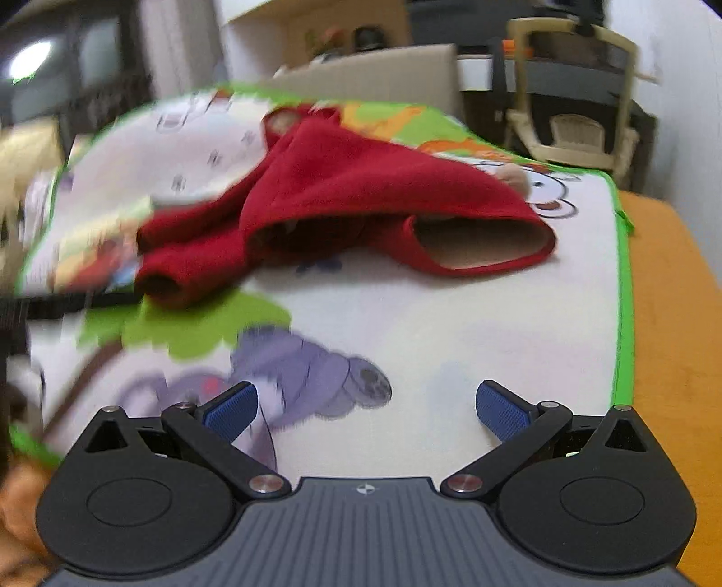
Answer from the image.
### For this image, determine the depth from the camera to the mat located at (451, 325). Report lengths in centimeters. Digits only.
19.8

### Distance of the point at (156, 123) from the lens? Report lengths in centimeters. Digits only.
59.5

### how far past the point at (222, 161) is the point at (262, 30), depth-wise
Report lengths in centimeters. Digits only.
108.4

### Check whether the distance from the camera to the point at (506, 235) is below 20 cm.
No

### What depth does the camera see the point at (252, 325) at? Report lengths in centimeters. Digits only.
22.3

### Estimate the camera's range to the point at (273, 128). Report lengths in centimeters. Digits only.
61.0

